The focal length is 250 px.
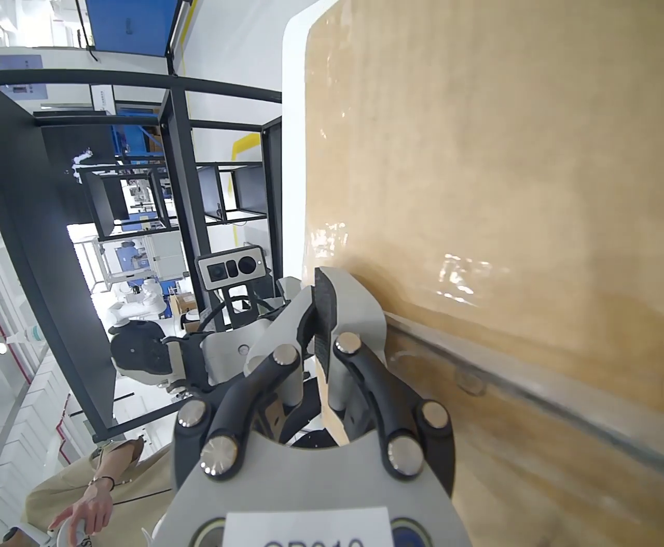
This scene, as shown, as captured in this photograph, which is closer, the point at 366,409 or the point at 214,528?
the point at 214,528

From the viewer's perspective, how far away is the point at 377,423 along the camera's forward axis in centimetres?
6.6

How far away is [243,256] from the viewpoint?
0.852 ft

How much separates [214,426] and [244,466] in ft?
0.040

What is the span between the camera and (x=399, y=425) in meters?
0.063

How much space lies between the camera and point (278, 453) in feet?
0.206

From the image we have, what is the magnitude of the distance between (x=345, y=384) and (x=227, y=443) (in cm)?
4.0

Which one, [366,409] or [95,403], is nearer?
[366,409]

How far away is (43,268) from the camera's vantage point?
1.664ft

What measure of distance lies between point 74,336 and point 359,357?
78.5 centimetres

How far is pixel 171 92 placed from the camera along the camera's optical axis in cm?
48.4

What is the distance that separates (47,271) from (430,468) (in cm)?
77.4

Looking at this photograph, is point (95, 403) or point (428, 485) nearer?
point (428, 485)

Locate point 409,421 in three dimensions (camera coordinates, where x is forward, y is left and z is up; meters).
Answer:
(0.064, -0.023, -0.038)

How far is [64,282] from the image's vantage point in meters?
0.592

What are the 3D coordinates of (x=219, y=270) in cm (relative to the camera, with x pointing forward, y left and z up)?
(25.2, 10.0, 0.3)

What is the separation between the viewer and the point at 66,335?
1.784ft

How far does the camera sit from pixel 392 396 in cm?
6.9

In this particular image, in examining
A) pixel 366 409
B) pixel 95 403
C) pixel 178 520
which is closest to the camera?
pixel 178 520

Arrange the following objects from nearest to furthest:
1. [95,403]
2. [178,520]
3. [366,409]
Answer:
[178,520], [366,409], [95,403]

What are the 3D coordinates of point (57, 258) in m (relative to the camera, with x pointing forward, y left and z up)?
(0.584, 0.626, 0.042)

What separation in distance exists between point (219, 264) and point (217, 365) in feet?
0.324

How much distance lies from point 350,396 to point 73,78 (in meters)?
0.656
